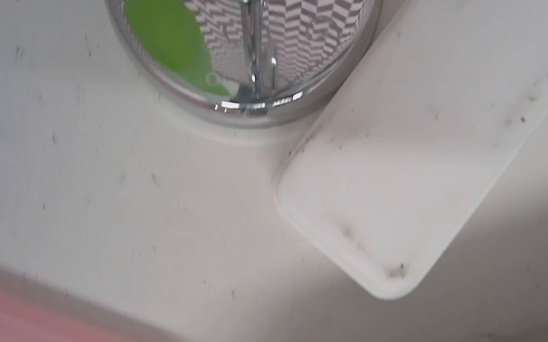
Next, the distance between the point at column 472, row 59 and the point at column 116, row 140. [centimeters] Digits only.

20

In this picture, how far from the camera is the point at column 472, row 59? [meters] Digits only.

0.19

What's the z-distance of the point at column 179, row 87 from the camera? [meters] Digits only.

0.19

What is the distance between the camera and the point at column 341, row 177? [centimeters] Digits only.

19

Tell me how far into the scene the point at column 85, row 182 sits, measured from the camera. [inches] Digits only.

8

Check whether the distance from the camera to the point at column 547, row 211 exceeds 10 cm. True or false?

True

